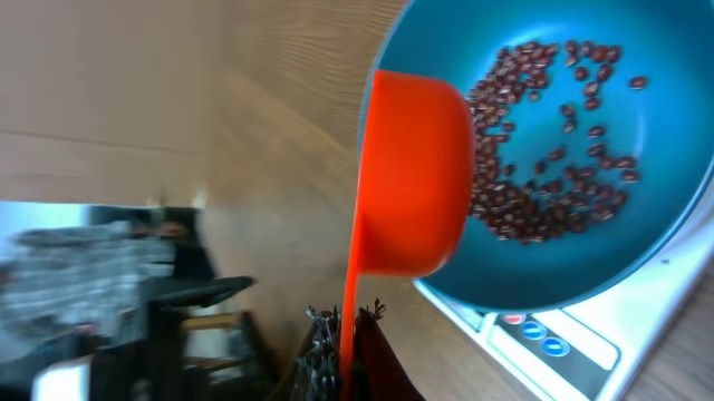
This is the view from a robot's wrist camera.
### point (647, 310) vs point (86, 355), which is further away
Answer in a sentence.
Between point (86, 355) and point (647, 310), the one that lies farther from the camera is point (86, 355).

### point (177, 154) vs point (35, 381), which is further away
Answer in a sentence.
Between point (35, 381) and point (177, 154), the one that lies farther from the camera is point (177, 154).

### point (478, 245) vs point (165, 353), which is further away
Answer in a sentence.
Between point (165, 353) and point (478, 245), the one that lies farther from the camera is point (165, 353).

### What's the straight distance from point (165, 353) over to point (86, 355)? Answer in a sentence.
Between point (165, 353) and point (86, 355), the distance is 6.6 centimeters.

### what is distance of point (532, 231) to the camera
Answer in a sentence.
Point (532, 231) is at a depth of 19.6 centimeters.

### Between point (647, 310) and point (177, 154), what's the distance? Answer in a sentence.
The distance from point (647, 310) to point (177, 154) is 92.5 centimeters.

### How far is point (35, 381) from point (532, 231)? Answer in a sentence.
distance from point (35, 381) to point (532, 231) is roughly 28.9 centimeters

